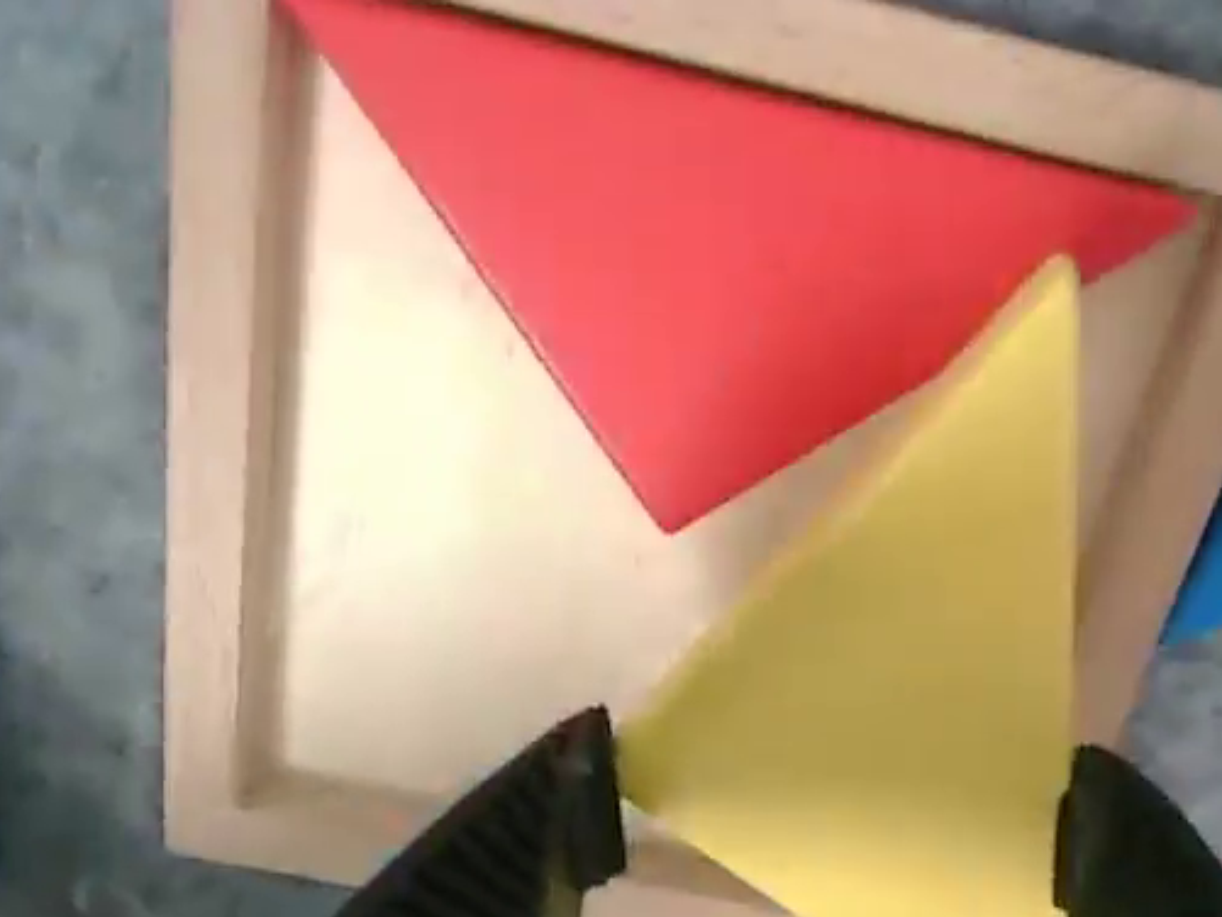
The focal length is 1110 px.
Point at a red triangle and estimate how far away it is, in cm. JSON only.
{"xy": [701, 271], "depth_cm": 12.5}
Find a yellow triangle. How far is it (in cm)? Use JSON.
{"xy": [908, 708], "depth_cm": 12.2}
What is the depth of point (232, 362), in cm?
13.0
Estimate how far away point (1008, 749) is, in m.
0.122
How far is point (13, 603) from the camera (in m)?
0.153
